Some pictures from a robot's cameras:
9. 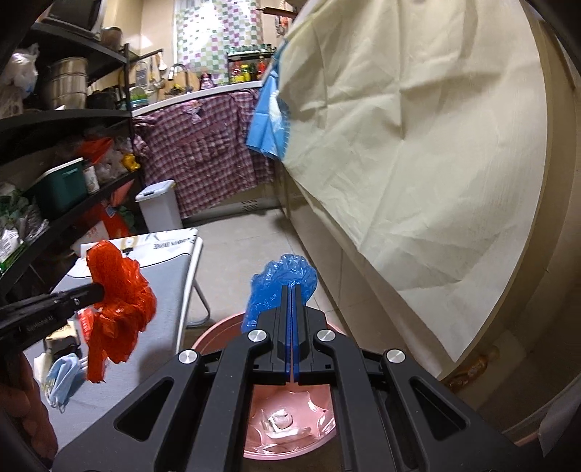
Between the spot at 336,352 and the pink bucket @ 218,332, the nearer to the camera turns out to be the spot at 336,352.
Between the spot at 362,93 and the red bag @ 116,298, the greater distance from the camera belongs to the spot at 362,93.
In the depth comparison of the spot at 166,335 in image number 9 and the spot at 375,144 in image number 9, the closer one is the spot at 375,144 in image number 9.
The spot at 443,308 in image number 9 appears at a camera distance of ten centimetres.
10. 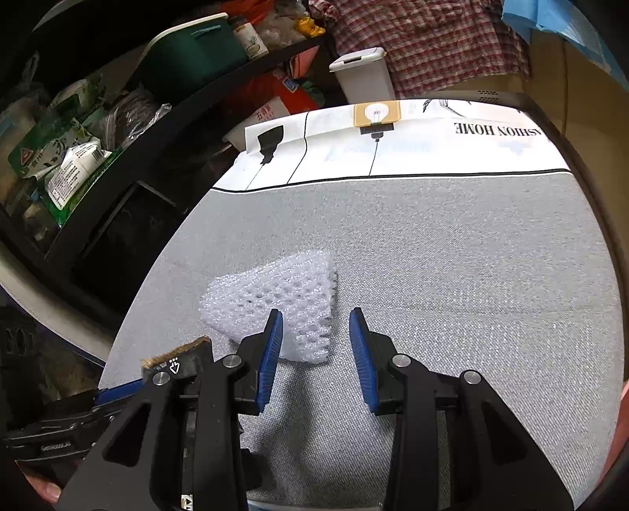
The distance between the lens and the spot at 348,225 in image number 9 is twenty-three centimetres.
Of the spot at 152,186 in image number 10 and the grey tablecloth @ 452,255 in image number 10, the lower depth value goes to the grey tablecloth @ 452,255 in image number 10.
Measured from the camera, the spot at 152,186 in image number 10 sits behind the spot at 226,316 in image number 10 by twenty-seven centimetres.
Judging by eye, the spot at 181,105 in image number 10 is twenty-nine centimetres from the camera.
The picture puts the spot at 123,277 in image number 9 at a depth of seventeen centimetres.
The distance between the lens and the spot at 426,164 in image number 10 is nineteen centimetres.
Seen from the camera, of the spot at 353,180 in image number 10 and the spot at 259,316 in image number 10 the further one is the spot at 353,180 in image number 10.
